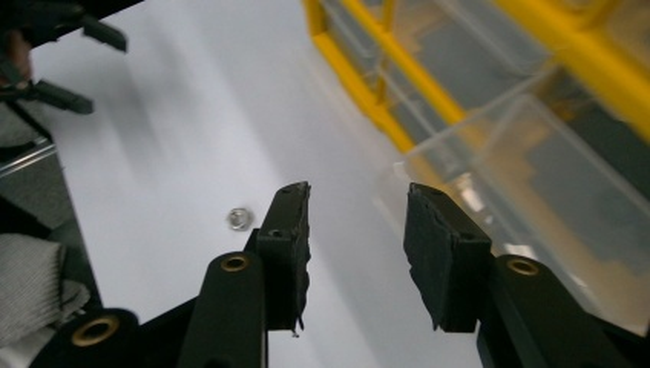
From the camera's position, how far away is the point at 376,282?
30.3 centimetres

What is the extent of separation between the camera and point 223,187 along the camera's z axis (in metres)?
0.355

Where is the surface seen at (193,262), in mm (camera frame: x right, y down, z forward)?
(-128, 78, 326)

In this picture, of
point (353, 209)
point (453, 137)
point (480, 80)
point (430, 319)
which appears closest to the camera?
point (453, 137)

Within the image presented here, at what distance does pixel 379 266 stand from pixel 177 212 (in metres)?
0.214

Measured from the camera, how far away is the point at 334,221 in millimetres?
328

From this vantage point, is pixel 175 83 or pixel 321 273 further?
pixel 175 83

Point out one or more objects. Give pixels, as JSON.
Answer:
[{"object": "pulled-out clear drawer", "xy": [537, 177]}]

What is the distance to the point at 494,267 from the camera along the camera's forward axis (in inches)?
2.68

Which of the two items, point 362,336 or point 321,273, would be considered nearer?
point 362,336

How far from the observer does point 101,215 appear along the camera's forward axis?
1.167 ft

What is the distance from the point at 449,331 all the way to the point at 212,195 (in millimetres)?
314

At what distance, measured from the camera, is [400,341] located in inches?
11.13

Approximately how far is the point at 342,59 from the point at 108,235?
0.315 metres

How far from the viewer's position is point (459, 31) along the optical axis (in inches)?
7.48

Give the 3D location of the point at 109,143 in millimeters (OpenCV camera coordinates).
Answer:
(-254, -48, 391)

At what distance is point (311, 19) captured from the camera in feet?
1.237

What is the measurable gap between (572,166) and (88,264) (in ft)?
1.596
